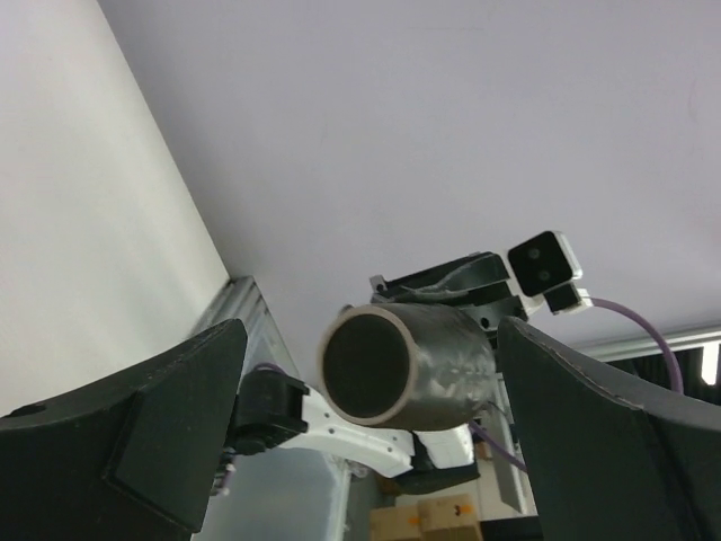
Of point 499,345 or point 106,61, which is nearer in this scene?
point 499,345

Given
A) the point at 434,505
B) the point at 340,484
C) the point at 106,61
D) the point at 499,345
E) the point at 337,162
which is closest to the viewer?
the point at 499,345

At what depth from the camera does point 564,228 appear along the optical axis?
707mm

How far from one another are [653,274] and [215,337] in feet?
2.639

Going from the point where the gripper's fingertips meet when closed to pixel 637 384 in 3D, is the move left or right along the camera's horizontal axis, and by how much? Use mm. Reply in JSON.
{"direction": "right", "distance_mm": 54}

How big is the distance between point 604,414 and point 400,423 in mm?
114

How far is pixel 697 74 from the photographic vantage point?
1.919 feet

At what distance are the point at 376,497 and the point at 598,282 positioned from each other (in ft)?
12.930

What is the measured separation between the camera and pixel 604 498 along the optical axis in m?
0.081

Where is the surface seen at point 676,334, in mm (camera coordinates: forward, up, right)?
(775, -112, 552)

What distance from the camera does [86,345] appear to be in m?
0.431

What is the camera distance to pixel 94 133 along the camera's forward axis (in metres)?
0.499

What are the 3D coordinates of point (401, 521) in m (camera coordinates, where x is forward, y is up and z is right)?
(3.697, -2.114, 0.298)

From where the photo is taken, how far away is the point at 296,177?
2.312ft

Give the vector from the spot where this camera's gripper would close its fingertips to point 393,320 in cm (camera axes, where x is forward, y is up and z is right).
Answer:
(3.0, -0.1, 1.0)

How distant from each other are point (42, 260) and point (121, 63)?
31.1 centimetres

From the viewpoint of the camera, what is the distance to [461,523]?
353.2cm

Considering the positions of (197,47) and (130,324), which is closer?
(130,324)

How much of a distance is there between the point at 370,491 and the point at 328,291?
3.730 meters

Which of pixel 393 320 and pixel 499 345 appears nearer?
pixel 499 345

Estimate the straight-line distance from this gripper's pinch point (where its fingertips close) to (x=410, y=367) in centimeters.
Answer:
3.5

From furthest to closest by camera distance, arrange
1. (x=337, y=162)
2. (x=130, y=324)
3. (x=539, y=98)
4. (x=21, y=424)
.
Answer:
(x=337, y=162), (x=539, y=98), (x=130, y=324), (x=21, y=424)

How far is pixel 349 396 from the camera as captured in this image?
185 millimetres

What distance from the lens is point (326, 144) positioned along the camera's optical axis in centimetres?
67.5

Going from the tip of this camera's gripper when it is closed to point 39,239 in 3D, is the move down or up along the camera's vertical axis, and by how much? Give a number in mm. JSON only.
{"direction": "up", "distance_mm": 49}

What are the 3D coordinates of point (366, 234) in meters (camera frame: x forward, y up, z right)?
(0.744, 0.061, 0.001)

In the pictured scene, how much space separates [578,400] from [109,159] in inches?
22.54
